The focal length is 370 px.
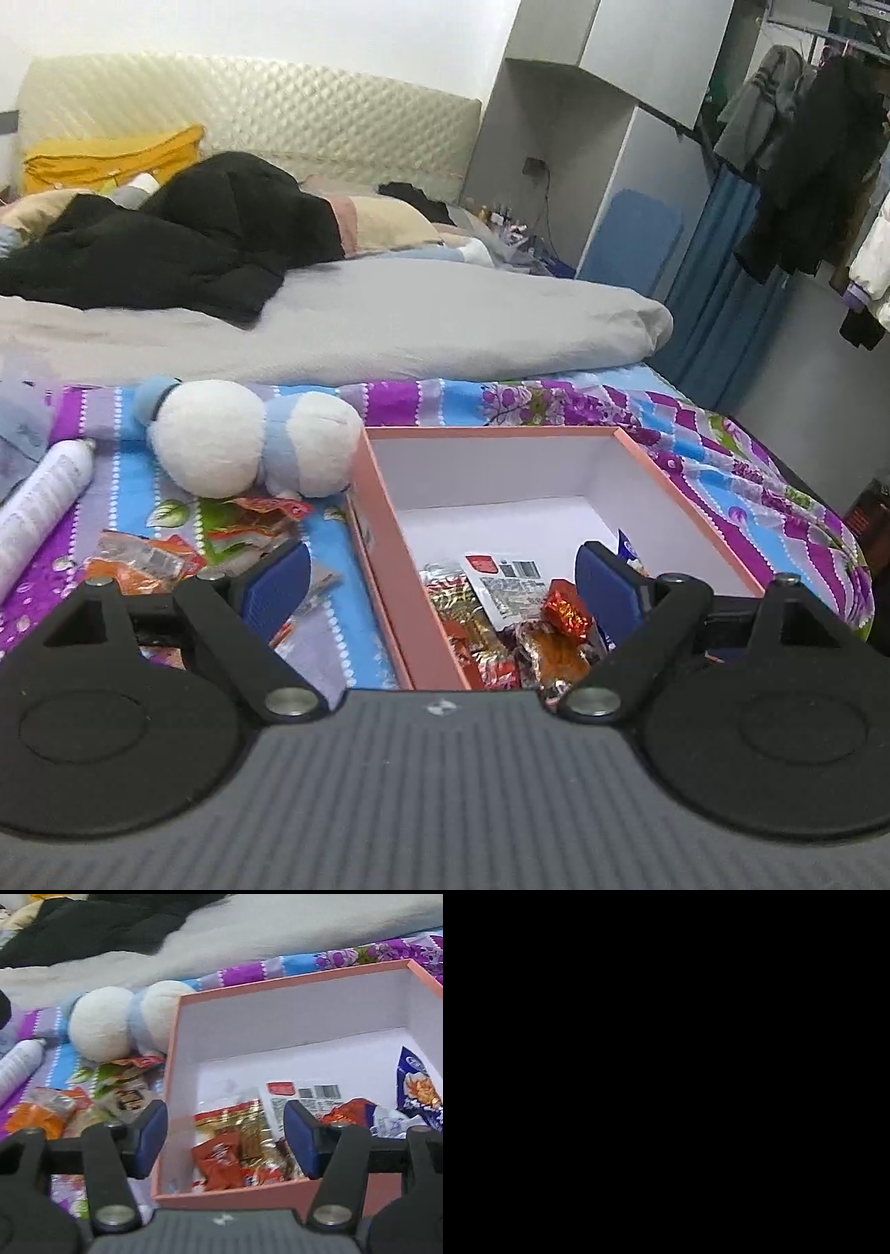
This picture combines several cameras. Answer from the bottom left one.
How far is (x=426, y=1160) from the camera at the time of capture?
0.07m

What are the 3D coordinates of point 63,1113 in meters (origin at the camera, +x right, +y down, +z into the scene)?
(-0.224, 0.061, 0.496)

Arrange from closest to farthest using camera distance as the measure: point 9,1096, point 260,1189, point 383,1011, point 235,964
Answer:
point 260,1189, point 383,1011, point 9,1096, point 235,964

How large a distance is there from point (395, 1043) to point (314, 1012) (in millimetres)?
133

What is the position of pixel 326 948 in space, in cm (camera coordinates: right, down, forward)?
(21.4, -24.9, 69.9)

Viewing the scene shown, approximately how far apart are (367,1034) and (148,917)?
62.1 cm

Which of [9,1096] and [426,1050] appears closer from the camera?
[426,1050]

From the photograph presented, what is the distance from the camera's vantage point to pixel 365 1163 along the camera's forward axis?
0.248ft

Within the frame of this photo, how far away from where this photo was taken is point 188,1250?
0.173ft

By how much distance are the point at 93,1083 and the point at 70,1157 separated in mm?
495

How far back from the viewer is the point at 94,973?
75.6 cm

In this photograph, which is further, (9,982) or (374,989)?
(9,982)

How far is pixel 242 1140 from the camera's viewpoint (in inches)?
16.12

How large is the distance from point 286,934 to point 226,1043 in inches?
12.37

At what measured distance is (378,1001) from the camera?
0.49 meters

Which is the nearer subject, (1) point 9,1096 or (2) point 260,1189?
(2) point 260,1189

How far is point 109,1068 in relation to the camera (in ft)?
1.89

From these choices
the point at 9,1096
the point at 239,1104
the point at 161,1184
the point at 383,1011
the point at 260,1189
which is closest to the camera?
the point at 260,1189

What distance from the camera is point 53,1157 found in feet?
0.28

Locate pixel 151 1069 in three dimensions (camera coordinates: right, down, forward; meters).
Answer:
(-0.106, -0.006, 0.554)

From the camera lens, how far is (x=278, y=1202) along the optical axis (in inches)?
10.13

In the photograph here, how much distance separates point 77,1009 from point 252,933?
399 mm

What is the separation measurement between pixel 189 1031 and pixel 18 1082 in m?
0.32
